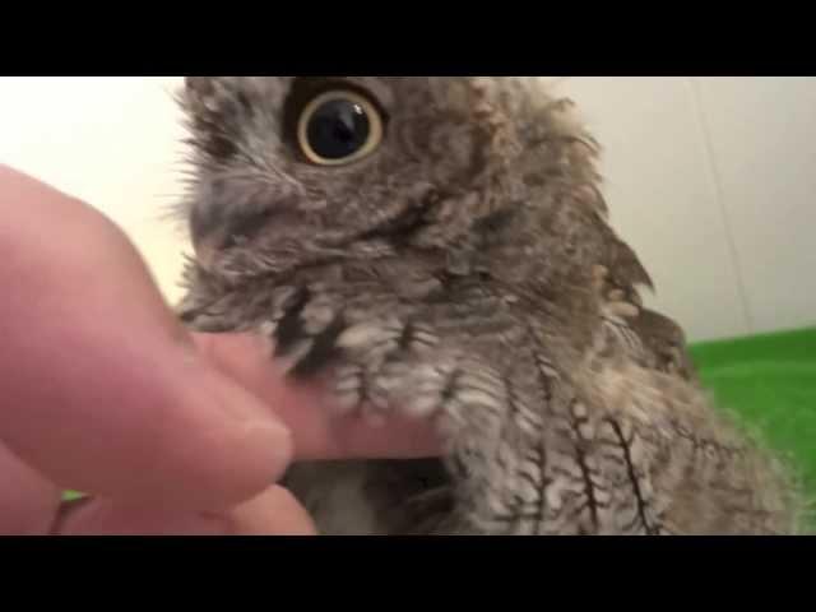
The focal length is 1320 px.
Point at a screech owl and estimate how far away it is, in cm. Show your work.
Position in the image: (459, 306)
Edges: (189, 82), (791, 531)
Size in the image = √((791 - 189)² + (531 - 82)²) = 751 px
Real size ≈ 13.0 cm
Distance = focal length × real size / size in the image = 1320 × 13.0 / 751 = 22.8 cm
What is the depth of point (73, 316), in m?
0.169
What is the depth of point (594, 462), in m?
0.216
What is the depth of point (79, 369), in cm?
16.7
